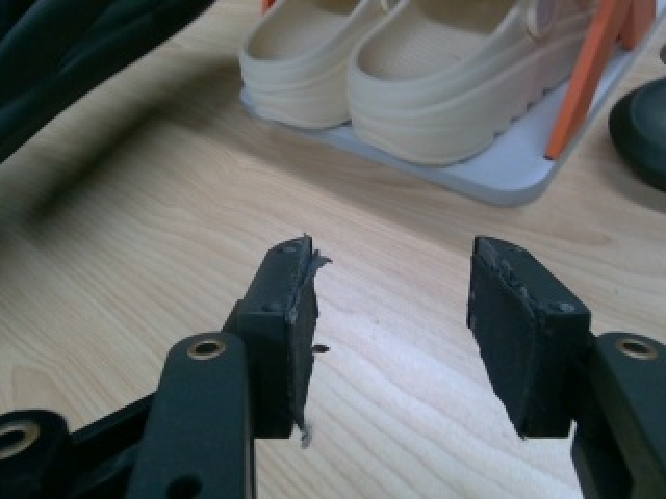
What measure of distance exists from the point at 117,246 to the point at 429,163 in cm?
20.6

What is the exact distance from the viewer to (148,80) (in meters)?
0.43

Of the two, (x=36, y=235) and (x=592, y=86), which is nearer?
(x=592, y=86)

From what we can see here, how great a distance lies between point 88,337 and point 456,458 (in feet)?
0.68

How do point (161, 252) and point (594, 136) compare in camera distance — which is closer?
point (594, 136)

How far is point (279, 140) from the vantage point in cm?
32.3

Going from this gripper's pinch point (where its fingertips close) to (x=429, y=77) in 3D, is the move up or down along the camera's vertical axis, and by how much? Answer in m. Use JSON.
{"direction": "up", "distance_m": 0.089}

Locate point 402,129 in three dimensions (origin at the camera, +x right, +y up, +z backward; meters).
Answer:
(0.036, 0.062, -0.231)

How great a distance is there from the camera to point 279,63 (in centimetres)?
26.2

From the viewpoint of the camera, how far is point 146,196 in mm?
326

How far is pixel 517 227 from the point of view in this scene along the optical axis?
0.23m

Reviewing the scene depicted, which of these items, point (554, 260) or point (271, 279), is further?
point (554, 260)

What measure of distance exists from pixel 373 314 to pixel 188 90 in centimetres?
29.0

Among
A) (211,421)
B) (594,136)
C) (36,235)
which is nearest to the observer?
(211,421)

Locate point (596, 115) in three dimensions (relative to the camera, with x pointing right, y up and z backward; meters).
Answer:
(0.154, 0.079, -0.255)

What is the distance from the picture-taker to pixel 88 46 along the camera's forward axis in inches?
10.63

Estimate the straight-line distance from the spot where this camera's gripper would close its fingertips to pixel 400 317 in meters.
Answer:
0.11

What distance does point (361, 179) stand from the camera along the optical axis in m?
0.28

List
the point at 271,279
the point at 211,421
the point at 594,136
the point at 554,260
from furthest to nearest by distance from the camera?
the point at 594,136 > the point at 554,260 > the point at 271,279 > the point at 211,421

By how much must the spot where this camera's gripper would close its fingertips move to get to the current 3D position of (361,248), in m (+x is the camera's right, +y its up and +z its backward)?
(0.001, 0.007, -0.135)

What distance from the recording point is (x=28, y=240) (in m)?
0.33

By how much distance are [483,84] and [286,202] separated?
0.13m

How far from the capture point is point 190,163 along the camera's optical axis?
13.23 inches

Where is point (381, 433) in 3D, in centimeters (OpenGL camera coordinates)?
(2.0, -7.6, -18.6)

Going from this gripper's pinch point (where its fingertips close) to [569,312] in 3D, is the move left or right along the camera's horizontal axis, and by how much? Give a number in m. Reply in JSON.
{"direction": "right", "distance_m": 0.023}

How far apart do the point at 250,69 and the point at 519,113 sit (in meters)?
0.16
